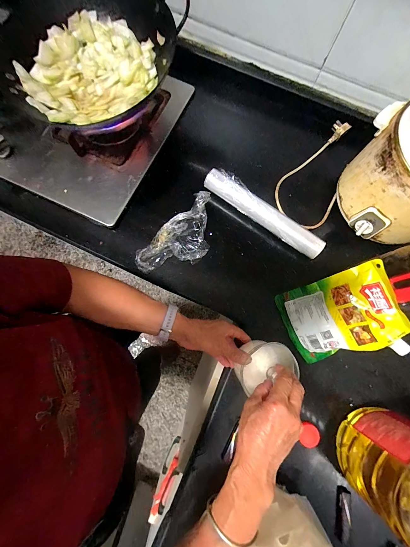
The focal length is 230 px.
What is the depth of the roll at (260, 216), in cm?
52.1
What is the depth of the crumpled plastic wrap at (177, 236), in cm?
52.3
